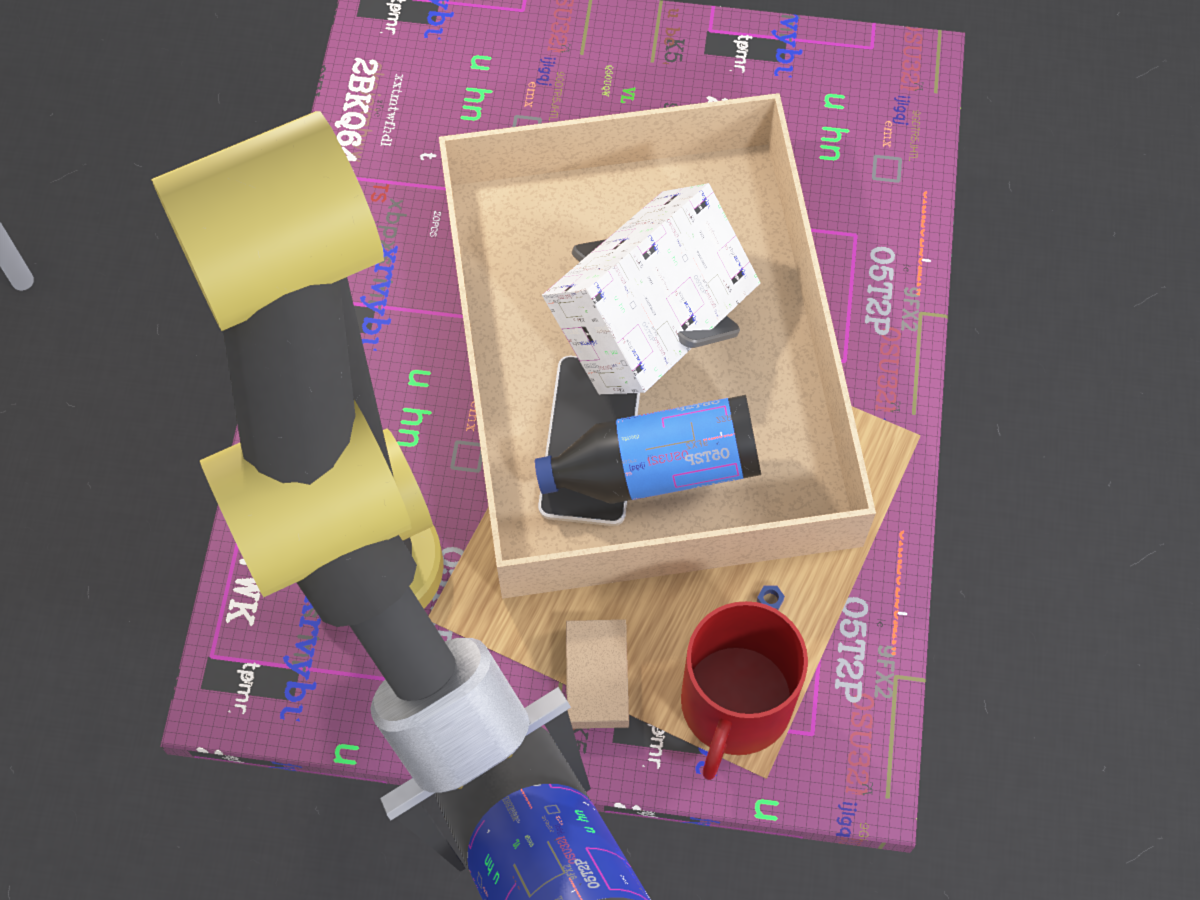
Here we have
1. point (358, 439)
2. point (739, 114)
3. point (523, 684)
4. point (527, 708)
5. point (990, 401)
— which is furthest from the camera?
point (990, 401)

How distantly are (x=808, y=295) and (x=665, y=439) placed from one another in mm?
212

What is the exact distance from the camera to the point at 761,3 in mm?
2434

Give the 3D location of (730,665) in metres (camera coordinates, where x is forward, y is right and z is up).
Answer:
(1.405, 0.104, -0.172)

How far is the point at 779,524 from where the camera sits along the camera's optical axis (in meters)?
1.378

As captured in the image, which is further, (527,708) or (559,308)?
(559,308)

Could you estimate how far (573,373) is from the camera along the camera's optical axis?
150.2 centimetres

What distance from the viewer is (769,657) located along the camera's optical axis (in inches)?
55.23

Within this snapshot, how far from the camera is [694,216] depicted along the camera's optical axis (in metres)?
1.450

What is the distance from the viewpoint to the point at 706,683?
1399 mm

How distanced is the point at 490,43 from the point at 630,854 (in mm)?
900

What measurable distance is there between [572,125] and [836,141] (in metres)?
0.254

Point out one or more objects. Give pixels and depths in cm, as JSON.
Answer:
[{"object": "bottle", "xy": [657, 453], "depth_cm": 139.6}]

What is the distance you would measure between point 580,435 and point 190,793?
2.596 feet

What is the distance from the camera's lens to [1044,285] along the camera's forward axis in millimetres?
2254

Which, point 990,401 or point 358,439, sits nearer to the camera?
point 358,439

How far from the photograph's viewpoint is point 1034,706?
79.97 inches

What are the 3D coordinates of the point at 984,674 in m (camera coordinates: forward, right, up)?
(2.047, 0.447, -0.261)
